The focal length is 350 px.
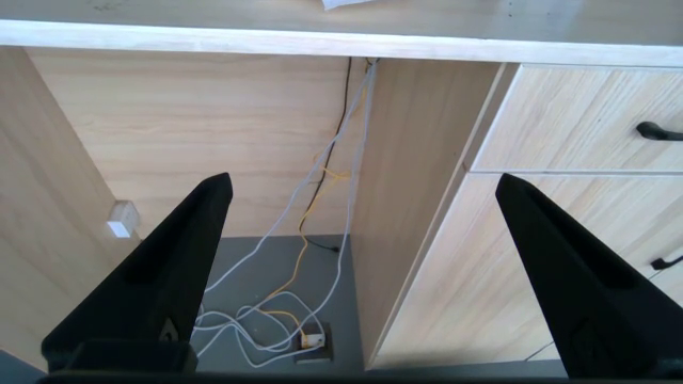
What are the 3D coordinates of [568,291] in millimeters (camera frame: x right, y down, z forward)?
(56, 22, 90)

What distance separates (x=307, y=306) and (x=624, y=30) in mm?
1005

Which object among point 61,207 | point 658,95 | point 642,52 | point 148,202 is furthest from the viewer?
point 148,202

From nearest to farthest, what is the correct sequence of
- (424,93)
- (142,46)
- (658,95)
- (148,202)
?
(142,46), (658,95), (424,93), (148,202)

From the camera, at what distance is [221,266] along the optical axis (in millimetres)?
1199

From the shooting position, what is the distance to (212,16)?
0.888 ft

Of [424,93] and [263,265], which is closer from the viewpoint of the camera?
[424,93]

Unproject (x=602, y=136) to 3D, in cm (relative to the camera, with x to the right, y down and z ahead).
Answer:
(26.9, -6.9, 37.0)

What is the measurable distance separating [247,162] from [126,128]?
30.8 centimetres

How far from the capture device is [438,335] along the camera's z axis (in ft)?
2.57

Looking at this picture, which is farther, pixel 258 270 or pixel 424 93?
pixel 258 270

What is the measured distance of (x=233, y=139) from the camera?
946 mm

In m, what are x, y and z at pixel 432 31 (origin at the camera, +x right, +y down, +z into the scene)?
(0.071, -0.134, 0.278)

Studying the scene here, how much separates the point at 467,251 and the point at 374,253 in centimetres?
35.2

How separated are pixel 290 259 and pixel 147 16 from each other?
100.9cm

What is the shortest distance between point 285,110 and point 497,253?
59.9 cm

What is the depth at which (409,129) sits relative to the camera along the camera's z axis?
58.5 centimetres

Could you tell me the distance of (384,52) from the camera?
27.6 centimetres

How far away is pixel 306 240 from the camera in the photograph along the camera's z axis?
1.26 metres

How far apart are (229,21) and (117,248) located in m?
1.04

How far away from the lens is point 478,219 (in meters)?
0.47

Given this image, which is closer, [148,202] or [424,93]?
[424,93]

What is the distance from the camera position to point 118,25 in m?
0.25
